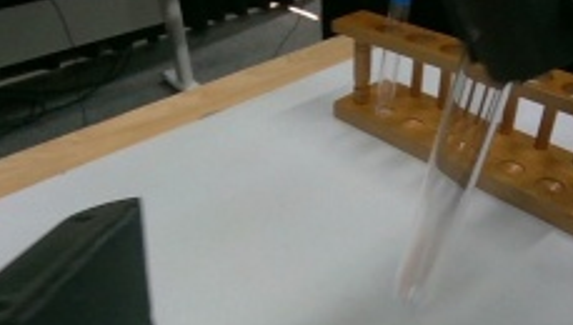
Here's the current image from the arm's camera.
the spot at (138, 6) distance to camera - 179.9 centimeters
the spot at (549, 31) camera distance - 11.3 centimeters
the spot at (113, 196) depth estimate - 40.4 centimeters
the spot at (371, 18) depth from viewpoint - 43.0 centimeters
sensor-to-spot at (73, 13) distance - 168.9 centimeters
